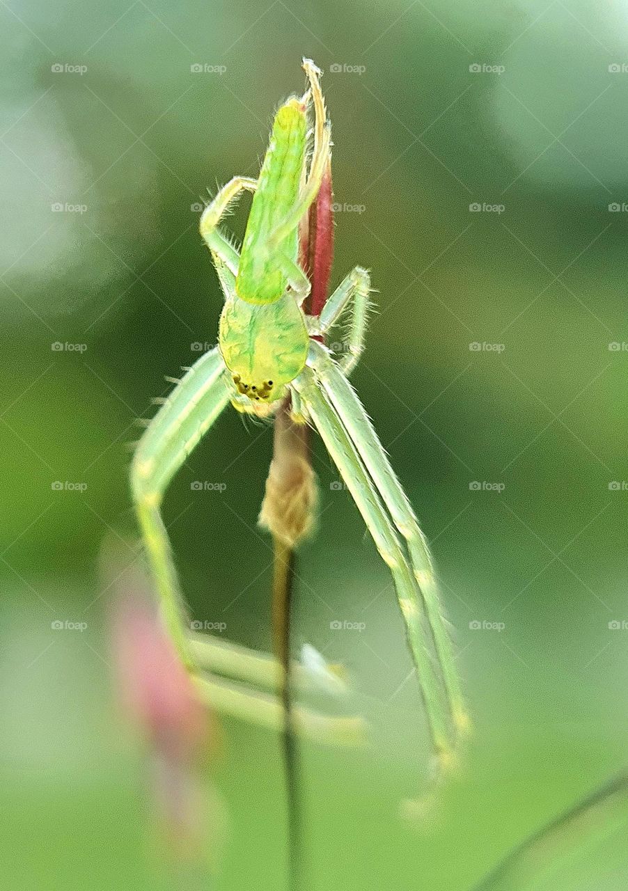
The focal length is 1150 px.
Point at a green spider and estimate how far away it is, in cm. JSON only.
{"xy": [308, 381], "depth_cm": 4.0}
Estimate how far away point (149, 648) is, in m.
0.040
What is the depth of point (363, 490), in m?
0.040
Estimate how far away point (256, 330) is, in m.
0.039
